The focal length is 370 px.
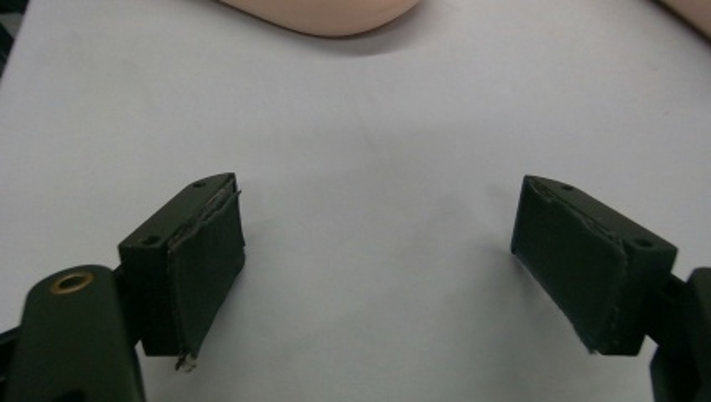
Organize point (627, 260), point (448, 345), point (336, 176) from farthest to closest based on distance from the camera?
point (336, 176)
point (448, 345)
point (627, 260)

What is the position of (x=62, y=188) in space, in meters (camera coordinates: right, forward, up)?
(-0.095, 0.117, 0.004)

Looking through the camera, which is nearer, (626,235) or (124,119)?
(626,235)

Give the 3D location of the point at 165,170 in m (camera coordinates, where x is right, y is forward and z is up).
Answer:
(-0.064, 0.121, 0.011)

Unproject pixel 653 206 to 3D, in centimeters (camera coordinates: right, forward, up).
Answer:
(9.8, 11.9, -0.2)

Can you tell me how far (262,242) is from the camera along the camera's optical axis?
109mm

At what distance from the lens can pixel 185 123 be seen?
0.435ft

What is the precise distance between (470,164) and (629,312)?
0.229 ft

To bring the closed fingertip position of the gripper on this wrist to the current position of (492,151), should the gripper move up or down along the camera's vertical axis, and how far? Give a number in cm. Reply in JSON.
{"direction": "up", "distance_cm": 2.0}

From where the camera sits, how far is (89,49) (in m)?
0.15

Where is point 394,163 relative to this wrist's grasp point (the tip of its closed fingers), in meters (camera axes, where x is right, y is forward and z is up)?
(0.004, 0.014, 0.015)

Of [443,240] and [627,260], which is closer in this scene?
[627,260]

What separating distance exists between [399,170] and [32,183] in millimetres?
120

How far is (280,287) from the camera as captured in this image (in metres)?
0.10

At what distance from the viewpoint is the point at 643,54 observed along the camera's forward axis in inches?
6.39

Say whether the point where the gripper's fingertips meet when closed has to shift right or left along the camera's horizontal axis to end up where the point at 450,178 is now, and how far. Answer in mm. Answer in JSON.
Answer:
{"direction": "right", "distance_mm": 22}

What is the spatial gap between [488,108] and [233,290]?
0.11 m

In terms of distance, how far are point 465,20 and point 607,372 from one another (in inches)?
6.02

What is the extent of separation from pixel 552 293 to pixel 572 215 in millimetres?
19

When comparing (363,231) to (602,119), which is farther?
(602,119)

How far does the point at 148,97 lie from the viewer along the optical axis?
13.9 centimetres

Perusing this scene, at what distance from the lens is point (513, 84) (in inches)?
5.87

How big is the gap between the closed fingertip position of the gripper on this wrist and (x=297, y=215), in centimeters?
2.8

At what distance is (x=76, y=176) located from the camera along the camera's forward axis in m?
0.12

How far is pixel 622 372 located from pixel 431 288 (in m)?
0.05

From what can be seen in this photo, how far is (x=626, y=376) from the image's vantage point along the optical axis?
0.299 feet

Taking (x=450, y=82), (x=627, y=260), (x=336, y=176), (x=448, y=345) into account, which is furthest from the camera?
(x=450, y=82)
